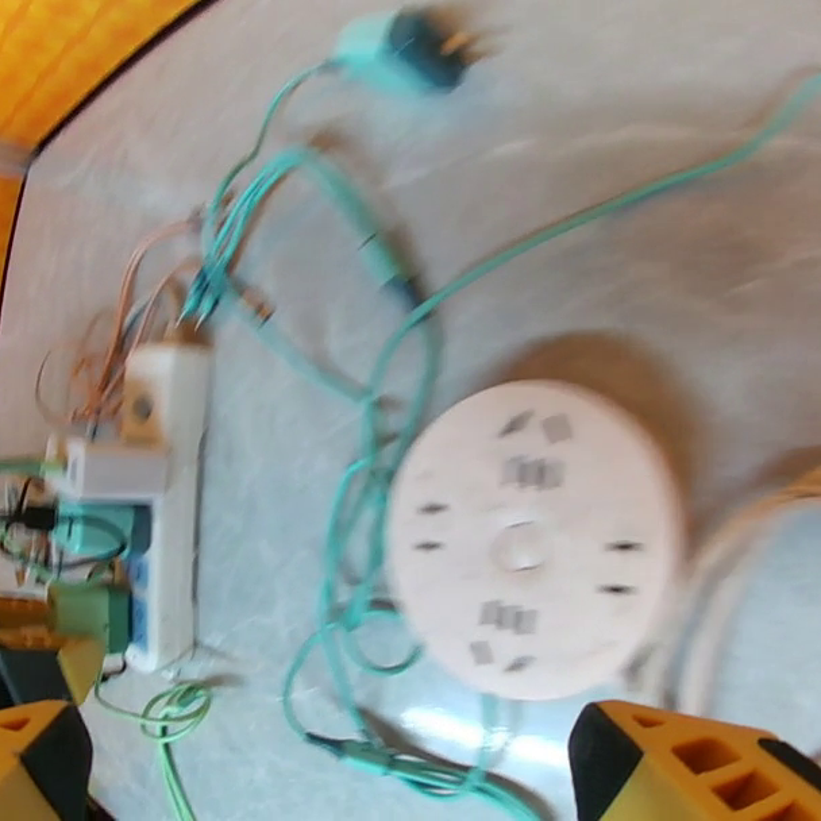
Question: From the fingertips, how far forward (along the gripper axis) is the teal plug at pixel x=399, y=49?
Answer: 7.2 in

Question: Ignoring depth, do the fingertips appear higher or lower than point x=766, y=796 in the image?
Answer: higher

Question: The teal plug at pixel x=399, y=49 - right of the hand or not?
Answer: yes

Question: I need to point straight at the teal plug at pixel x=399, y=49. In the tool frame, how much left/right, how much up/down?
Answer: 1.0 in right, 5.5 in up

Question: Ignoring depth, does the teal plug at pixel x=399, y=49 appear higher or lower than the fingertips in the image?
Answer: higher

